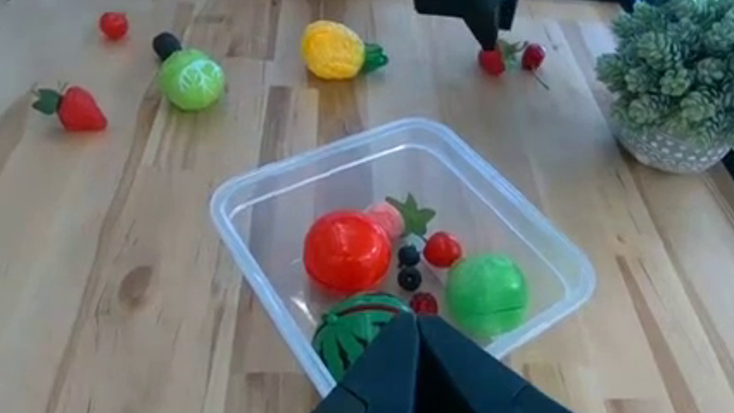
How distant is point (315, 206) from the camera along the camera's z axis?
1.363 ft

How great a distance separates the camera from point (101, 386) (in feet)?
0.999

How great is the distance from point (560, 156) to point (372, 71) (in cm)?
19.3

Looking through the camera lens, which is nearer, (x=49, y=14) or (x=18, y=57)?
(x=18, y=57)

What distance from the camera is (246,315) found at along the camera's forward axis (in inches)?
13.62

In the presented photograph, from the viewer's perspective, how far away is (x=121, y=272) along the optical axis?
1.172 feet

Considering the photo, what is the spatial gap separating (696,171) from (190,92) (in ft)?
1.449

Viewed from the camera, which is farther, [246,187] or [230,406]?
[246,187]

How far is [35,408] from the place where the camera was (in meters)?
0.292

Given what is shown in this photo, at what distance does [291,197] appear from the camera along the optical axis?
16.39 inches

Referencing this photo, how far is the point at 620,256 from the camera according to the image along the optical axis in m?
0.417

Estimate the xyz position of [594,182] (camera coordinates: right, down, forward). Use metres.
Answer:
(0.193, -0.020, 0.473)

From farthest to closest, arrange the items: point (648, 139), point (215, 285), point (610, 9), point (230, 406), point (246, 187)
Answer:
1. point (610, 9)
2. point (648, 139)
3. point (215, 285)
4. point (246, 187)
5. point (230, 406)

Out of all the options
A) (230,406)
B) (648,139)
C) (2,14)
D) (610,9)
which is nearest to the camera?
(230,406)

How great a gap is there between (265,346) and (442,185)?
0.195 m

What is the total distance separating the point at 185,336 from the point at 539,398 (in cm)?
29.8

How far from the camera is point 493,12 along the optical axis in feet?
1.480

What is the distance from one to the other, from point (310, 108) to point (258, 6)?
182 mm

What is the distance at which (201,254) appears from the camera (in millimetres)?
373

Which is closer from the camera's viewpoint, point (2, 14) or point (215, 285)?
point (215, 285)

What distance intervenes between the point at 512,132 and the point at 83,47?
40.1cm

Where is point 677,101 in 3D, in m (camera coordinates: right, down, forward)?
(0.233, -0.078, 0.419)

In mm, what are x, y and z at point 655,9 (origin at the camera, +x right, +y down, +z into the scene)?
(227, -155, 446)
